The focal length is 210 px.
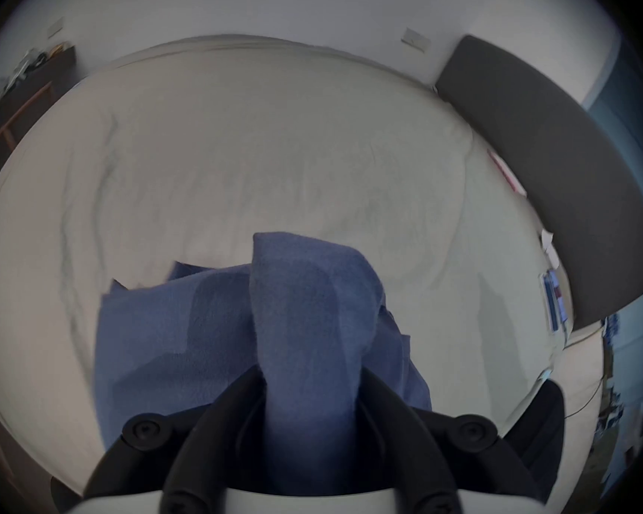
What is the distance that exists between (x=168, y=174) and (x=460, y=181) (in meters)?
0.502

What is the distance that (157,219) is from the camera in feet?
0.543

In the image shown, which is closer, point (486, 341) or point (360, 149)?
point (486, 341)

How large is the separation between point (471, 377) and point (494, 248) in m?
0.240

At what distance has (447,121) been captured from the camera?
0.586 m

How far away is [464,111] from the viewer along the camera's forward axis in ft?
2.556

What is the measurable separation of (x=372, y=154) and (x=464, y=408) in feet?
1.212

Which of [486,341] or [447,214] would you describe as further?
[447,214]

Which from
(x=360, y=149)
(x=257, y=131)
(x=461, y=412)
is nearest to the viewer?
(x=461, y=412)

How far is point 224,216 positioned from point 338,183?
13.9 centimetres

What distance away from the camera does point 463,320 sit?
21.5cm

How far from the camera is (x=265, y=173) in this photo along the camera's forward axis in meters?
0.225

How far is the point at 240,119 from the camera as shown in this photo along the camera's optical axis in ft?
0.868

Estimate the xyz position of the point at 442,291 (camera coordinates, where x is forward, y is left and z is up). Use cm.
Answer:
(22.3, -14.3, -4.1)

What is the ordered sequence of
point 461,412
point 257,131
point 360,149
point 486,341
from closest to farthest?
point 461,412 → point 486,341 → point 257,131 → point 360,149

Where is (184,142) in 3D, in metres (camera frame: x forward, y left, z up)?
(0.217, 0.181, 0.155)

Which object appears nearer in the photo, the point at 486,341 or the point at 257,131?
the point at 486,341

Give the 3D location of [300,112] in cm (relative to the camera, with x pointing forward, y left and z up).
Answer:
(31.1, 3.4, 25.0)

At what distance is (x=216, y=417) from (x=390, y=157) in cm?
37.2

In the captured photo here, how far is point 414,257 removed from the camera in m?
0.231

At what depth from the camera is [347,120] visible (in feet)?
1.104

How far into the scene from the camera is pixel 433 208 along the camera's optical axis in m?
0.286

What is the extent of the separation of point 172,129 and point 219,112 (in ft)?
0.268
